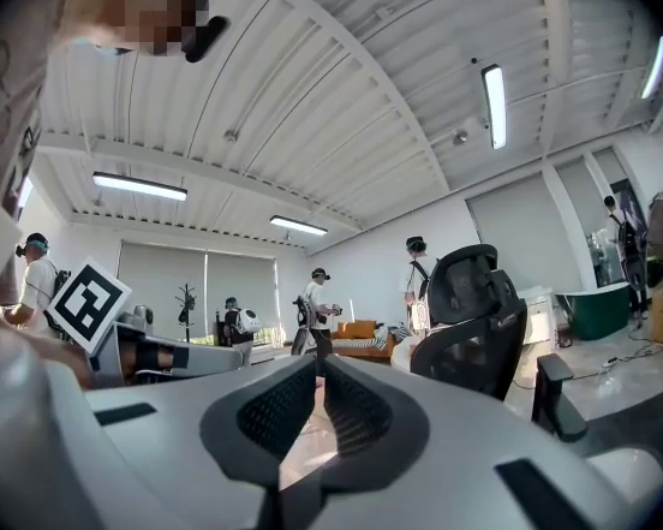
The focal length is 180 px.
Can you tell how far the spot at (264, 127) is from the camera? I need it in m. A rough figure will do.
1.5 meters

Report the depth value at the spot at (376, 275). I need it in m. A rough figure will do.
3.8 meters

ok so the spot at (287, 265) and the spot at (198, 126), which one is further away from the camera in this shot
The spot at (287, 265)

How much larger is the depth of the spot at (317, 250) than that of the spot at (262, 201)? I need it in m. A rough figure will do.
2.0 meters

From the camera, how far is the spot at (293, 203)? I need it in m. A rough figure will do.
2.6 meters

